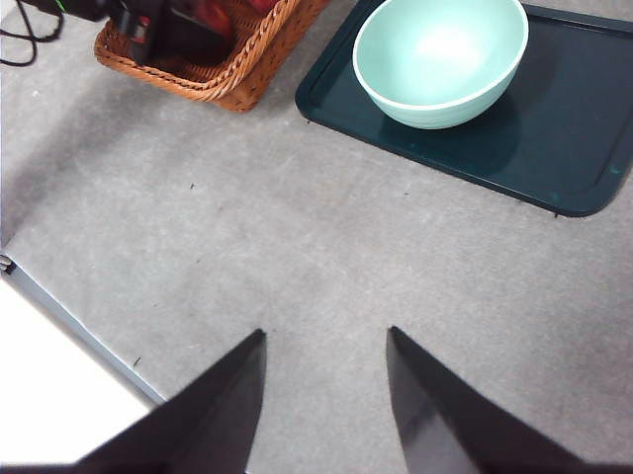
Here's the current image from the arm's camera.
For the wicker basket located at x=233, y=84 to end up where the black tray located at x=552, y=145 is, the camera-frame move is 0.238 m right, 0.060 m down and 0.047 m back.
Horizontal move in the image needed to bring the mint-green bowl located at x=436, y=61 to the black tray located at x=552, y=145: right.
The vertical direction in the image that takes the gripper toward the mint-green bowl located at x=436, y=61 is up.
